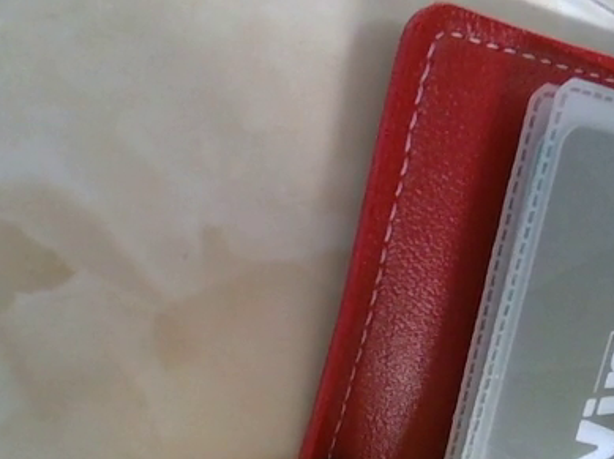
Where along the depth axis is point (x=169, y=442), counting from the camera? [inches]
3.3 in

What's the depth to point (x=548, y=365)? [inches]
3.5 in

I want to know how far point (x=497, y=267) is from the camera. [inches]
3.3 in

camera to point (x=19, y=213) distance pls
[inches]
2.9 in

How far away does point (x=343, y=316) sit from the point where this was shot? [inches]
3.3 in

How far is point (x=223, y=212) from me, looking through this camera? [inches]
3.2 in

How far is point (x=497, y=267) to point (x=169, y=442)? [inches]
2.0 in

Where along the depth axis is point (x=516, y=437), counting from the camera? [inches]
3.5 in

